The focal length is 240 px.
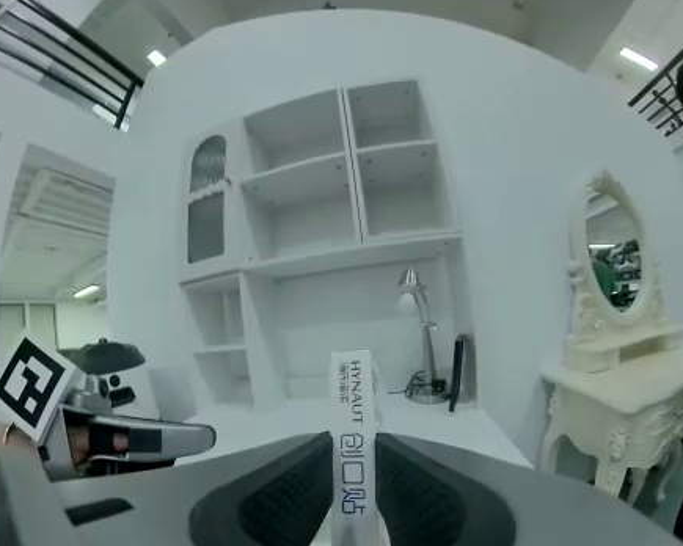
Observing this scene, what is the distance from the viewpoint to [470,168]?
891 millimetres

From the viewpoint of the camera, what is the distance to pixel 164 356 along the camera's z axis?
3.404 feet

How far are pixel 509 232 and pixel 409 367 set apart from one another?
2.221 feet

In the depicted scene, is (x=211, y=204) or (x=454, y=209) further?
(x=211, y=204)

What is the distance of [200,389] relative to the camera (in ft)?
2.515

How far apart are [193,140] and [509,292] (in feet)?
4.778

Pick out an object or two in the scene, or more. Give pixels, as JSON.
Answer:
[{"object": "oval mirror", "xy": [617, 272]}]

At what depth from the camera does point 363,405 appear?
0.333ft

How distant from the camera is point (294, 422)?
2.087ft

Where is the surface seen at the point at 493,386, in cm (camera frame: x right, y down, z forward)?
(60.7, 43.2, 75.8)

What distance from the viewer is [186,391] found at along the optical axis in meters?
0.983

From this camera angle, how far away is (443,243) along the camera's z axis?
2.298 ft

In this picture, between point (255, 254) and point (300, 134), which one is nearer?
point (255, 254)

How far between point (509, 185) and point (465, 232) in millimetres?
468

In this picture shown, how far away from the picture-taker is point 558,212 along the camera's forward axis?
79.9 centimetres

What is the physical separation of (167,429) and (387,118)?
3.838ft

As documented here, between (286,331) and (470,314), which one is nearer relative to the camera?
(470,314)

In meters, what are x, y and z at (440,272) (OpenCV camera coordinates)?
(0.379, -0.011, 0.872)
